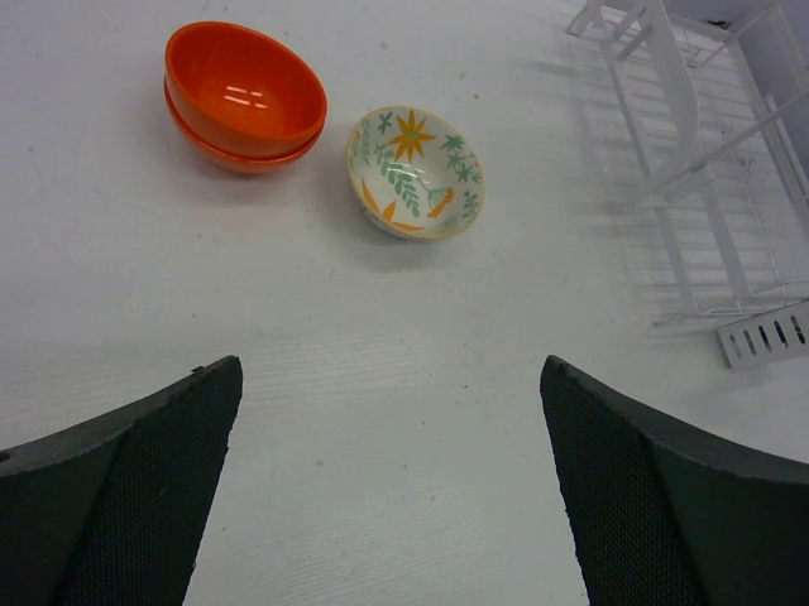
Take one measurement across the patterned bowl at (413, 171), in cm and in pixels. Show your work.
Physical size ≈ 11.4 cm
Edges: (349, 172), (482, 172)
Size in pixels = 482 - 349 = 133 px
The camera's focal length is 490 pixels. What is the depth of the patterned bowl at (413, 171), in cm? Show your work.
Depth = focal length × physical size / size in pixels = 490 × 11.4 / 133 = 42.0 cm
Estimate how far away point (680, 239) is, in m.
0.58
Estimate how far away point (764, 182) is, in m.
0.70
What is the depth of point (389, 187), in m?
0.43
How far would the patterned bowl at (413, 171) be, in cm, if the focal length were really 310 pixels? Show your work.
Depth = focal length × physical size / size in pixels = 310 × 11.4 / 133 = 26.6 cm
